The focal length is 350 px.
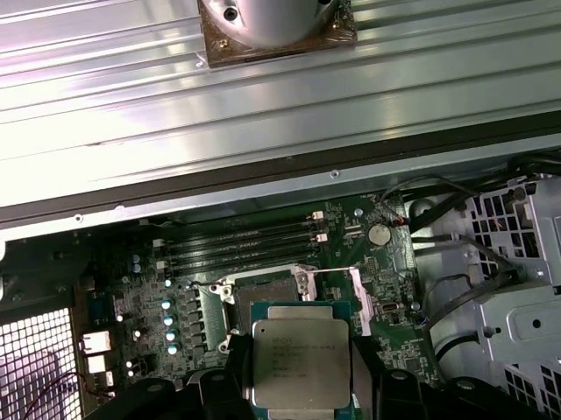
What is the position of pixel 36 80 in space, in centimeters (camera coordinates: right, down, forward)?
(-26.4, -14.5, 37.0)

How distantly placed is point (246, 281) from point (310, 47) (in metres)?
0.25

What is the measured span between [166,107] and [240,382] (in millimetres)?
322

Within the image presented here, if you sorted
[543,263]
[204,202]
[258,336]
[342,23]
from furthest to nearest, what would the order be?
[342,23] → [543,263] → [204,202] → [258,336]

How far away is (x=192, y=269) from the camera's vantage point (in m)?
0.33

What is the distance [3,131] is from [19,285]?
0.24 meters

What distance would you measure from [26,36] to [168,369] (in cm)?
38.3

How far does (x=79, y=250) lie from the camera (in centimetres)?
27.1

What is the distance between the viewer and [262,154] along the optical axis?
35.9 centimetres

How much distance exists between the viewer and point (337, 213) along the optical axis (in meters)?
0.33

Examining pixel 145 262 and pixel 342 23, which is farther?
pixel 342 23

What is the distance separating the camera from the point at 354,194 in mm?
332

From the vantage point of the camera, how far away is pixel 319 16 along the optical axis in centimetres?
34.0

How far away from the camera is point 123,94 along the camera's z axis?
369mm

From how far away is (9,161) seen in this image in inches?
14.37

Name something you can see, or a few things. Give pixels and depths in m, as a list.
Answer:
- cpu (300, 362): 0.149 m

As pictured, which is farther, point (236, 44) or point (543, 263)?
point (236, 44)

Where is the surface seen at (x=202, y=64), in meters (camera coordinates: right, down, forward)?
(-0.084, -0.162, 0.372)
